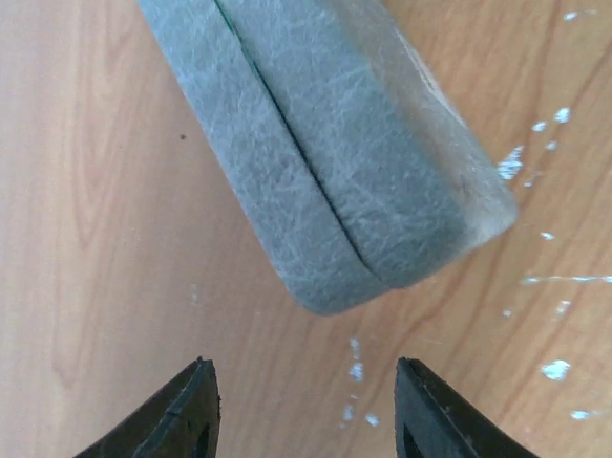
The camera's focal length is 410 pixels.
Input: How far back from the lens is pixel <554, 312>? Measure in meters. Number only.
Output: 0.11
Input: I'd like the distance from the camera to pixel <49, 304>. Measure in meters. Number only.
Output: 0.25
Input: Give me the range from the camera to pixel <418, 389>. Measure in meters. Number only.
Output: 0.08
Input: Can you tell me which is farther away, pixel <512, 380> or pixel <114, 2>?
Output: pixel <114, 2>
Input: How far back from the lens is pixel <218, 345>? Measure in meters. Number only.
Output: 0.17
